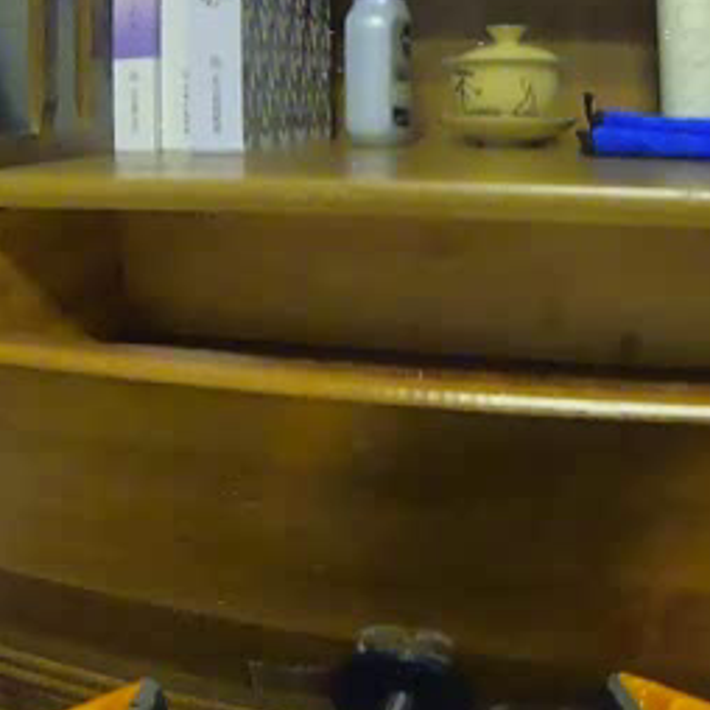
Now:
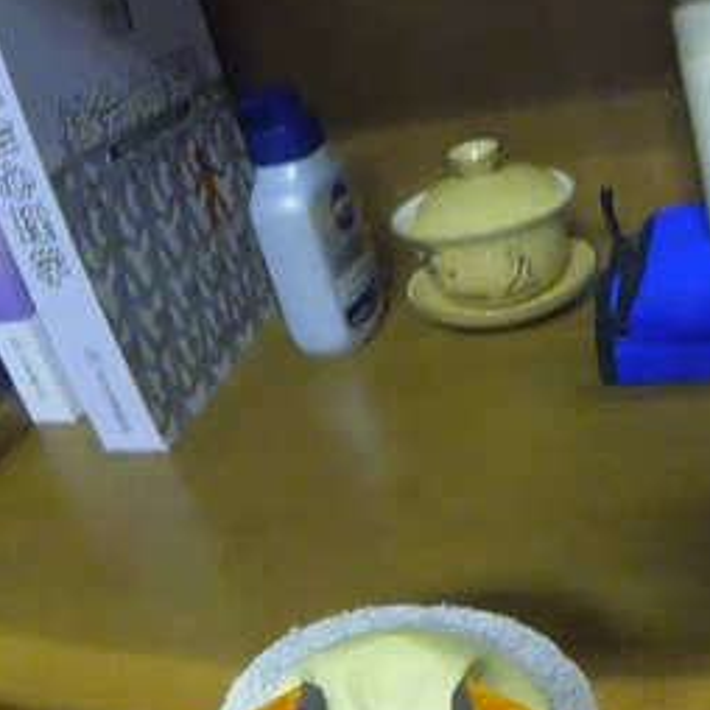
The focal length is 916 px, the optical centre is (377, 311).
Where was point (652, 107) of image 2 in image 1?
[629, 51]
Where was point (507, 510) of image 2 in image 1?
[512, 165]
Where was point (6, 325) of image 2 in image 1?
[131, 61]
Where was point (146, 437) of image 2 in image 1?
[231, 138]
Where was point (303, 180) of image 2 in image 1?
[387, 10]
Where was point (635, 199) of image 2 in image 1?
[608, 100]
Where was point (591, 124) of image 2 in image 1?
[583, 58]
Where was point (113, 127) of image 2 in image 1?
out of view
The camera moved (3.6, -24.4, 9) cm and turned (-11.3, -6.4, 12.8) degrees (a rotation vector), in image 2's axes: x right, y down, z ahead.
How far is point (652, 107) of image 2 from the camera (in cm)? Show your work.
In image 1: (629, 51)
Lens distortion: too large to triangulate
Depth ≈ 44.5 cm
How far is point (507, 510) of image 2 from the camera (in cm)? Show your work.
In image 1: (512, 165)
Lens distortion: too large to triangulate
Depth ≈ 28.9 cm
